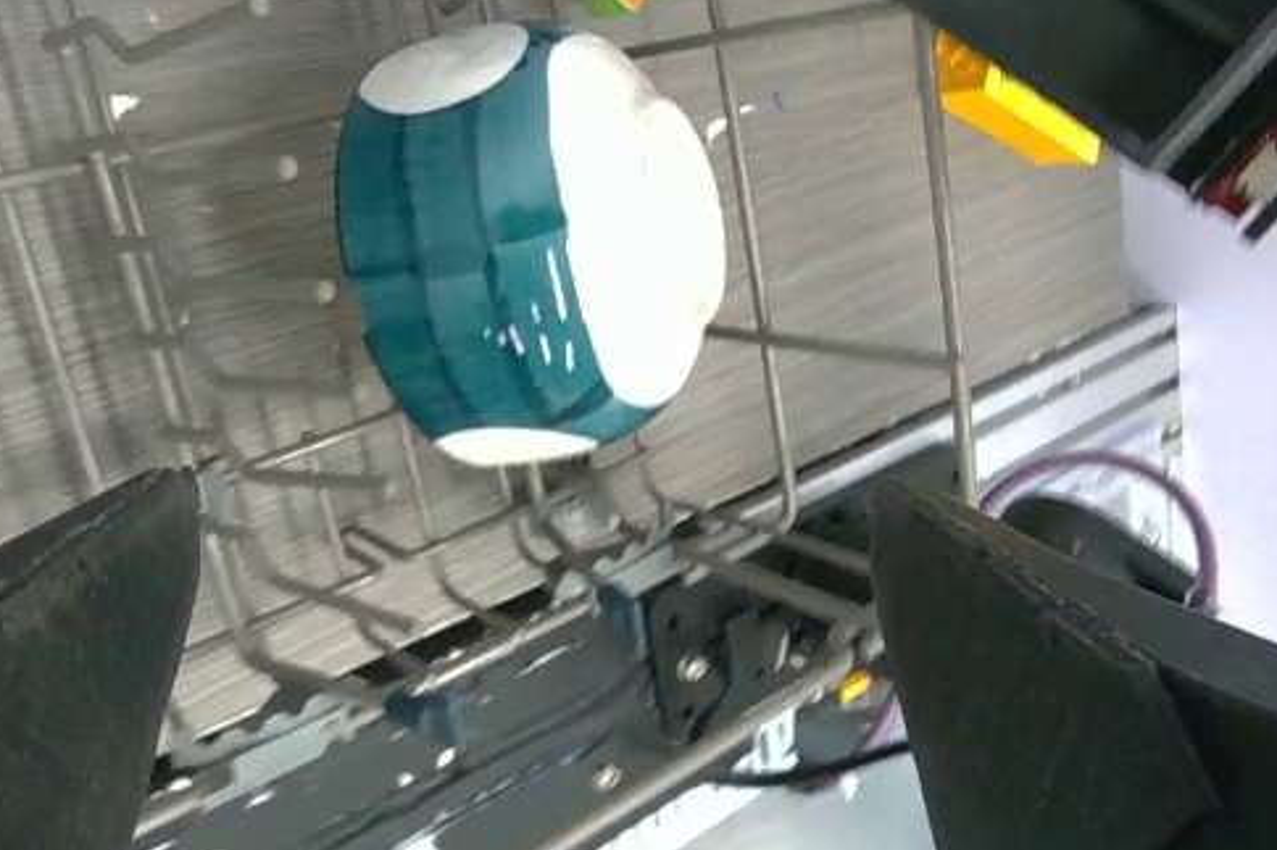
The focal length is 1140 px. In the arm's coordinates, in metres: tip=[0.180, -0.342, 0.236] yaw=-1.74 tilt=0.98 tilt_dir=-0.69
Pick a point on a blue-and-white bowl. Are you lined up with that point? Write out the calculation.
Blue-and-white bowl: pixel (522, 188)
Going straight down, the gripper lands at: (84, 393)
Gap right in the picture: about 0.054 m
Gap up in the picture: about 0.050 m
Picture right, in the arm's axes = (cos(yaw), sin(yaw)) = (cos(-1.74), sin(-1.74)) = (-0.168, -0.986)
Picture up, in the arm's axes = (-sin(yaw), cos(yaw)) = (0.986, -0.168)
Move = gap right * picture right + gap up * picture up = 0.054 * (-0.168, -0.986) + 0.050 * (0.986, -0.168) = (0.040, -0.062) m
Target = tip + move = (0.180, -0.342) + (0.040, -0.062) = (0.220, -0.404) m
Distance to move = sqrt(0.040^2 + (-0.062)^2) = 0.074 m
Lined up (within 0.02 m)? 0.074 >= 0.02, so no
